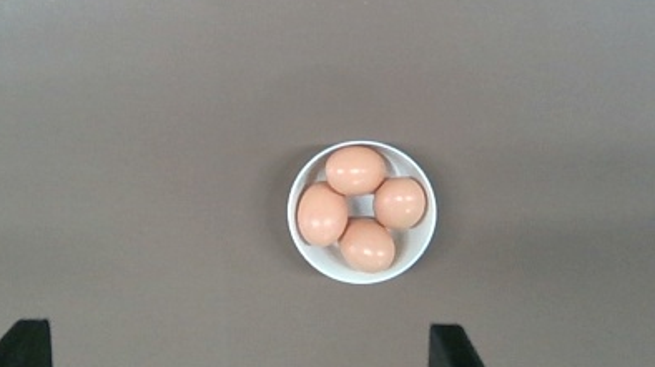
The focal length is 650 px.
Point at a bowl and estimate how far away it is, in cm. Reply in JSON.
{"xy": [411, 241], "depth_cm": 52.8}
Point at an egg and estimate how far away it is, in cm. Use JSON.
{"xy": [356, 168], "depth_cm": 51.4}
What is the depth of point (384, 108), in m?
0.553
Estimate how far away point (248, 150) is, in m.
0.566
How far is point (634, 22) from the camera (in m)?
0.531
